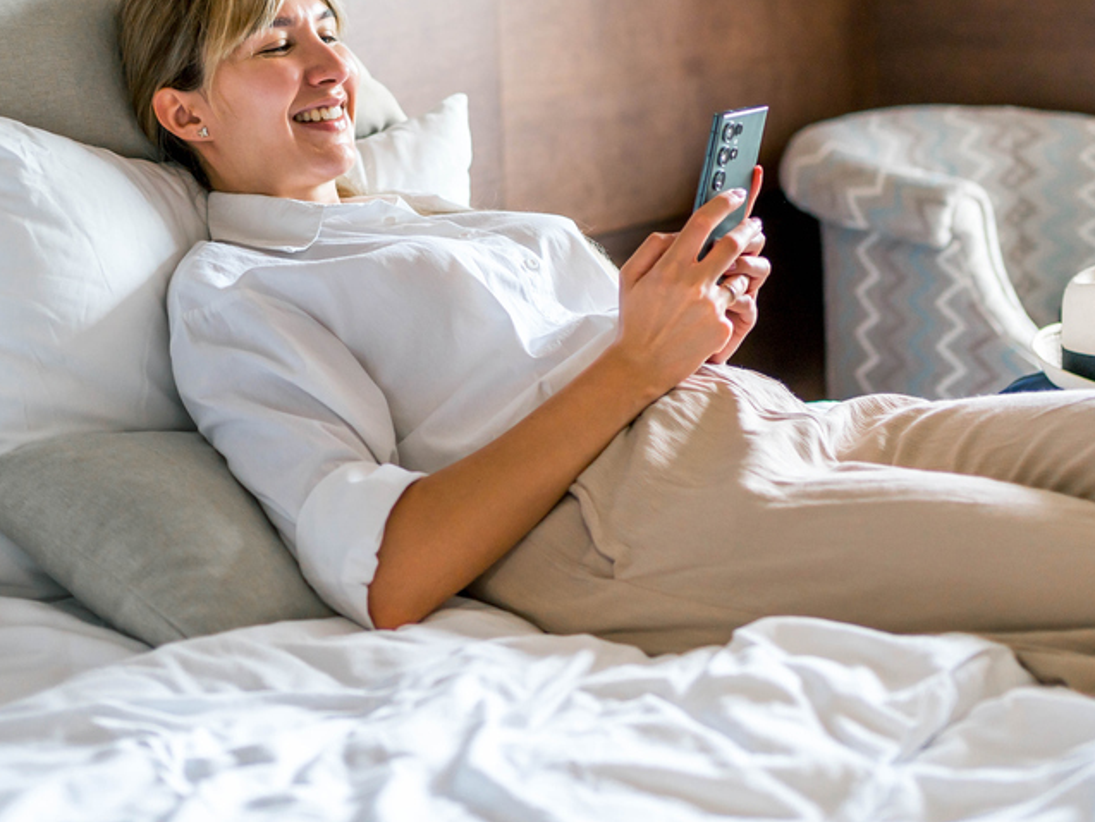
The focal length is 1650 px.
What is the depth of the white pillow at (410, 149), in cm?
199.3
